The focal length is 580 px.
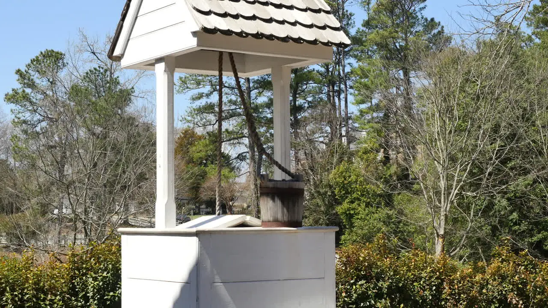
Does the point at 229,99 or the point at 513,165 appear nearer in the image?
the point at 513,165

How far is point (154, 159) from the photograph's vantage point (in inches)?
704

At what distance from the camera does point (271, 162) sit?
4.09 m

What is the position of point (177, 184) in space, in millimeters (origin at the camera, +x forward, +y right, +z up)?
(21266, -3536, -1110)

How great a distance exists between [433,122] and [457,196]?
2148 mm

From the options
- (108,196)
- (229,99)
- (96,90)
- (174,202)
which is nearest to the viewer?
(174,202)

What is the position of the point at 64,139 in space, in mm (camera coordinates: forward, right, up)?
(16781, -6096, 416)

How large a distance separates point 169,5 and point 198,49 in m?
0.49

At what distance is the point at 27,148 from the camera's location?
18.8m

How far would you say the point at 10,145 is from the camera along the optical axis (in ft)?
82.3

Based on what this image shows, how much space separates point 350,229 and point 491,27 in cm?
1799

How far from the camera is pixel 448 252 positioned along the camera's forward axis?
16500 millimetres

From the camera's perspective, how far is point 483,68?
15.5 metres

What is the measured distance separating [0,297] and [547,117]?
14.4 meters

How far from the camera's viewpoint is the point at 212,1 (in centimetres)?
380

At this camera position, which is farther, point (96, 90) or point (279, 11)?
point (96, 90)

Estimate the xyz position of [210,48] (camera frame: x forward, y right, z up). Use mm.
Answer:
(3695, -404, 675)

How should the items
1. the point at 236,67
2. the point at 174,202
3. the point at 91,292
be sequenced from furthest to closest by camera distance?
1. the point at 91,292
2. the point at 236,67
3. the point at 174,202

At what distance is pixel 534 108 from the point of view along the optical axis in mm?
16109

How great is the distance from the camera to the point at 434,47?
68.3ft

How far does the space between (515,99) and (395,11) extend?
1515cm

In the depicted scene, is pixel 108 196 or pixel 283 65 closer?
pixel 283 65

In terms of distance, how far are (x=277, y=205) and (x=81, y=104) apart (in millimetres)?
16906
